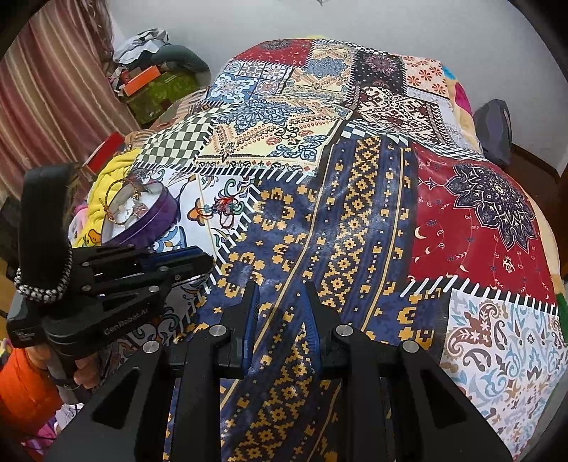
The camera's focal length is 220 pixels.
real distance the point at (343, 190) to the point at (133, 269): 19 centimeters
more distant of the point at (133, 269) / the point at (171, 178): the point at (171, 178)
the point at (214, 53) depth estimate: 115 centimeters
estimated 3D distance, the point at (214, 53) to the point at (207, 305): 176 centimeters
distant one of the point at (343, 190), the point at (385, 273): the point at (343, 190)
